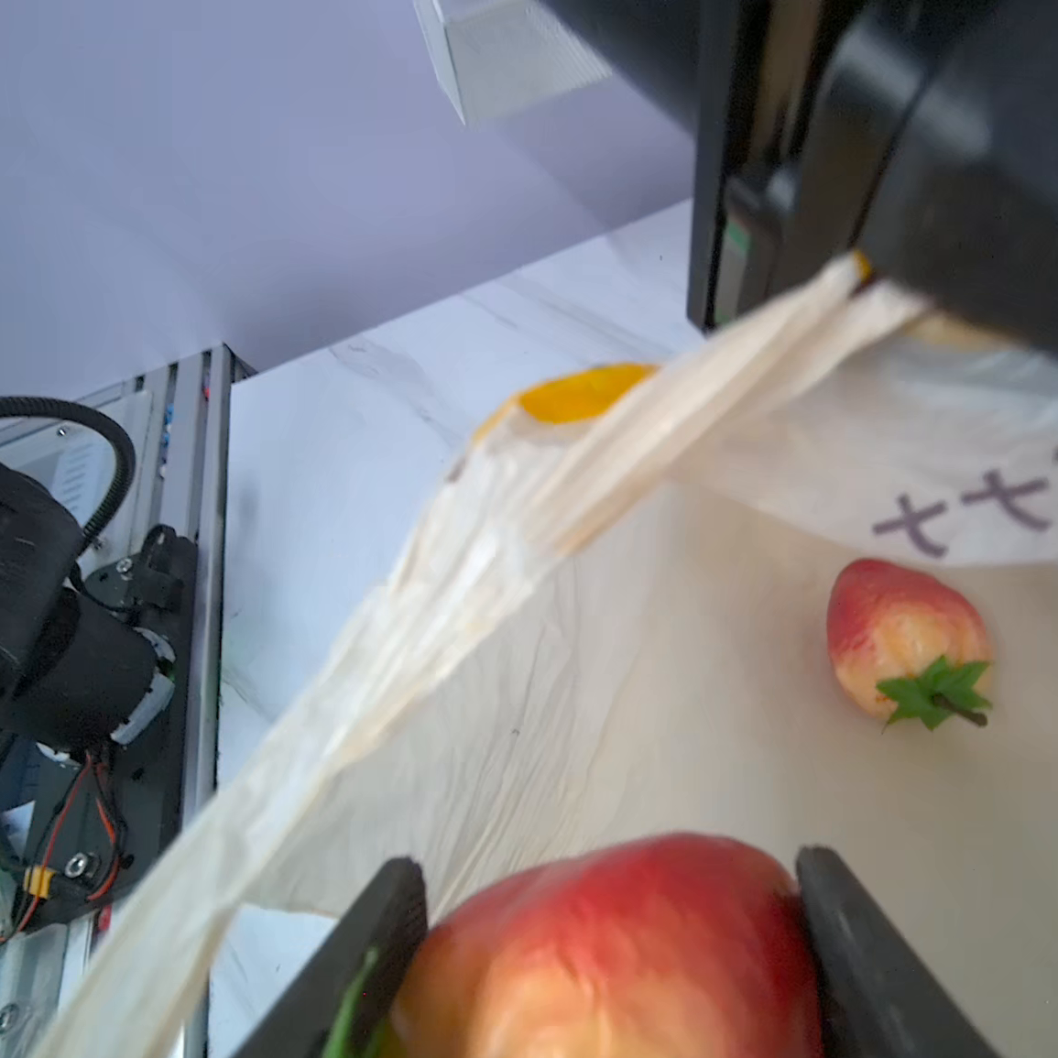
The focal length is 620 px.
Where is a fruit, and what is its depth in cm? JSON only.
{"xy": [617, 972], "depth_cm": 6.1}
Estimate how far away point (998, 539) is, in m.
0.077
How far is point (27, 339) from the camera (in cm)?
48.3
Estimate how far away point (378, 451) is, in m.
0.422
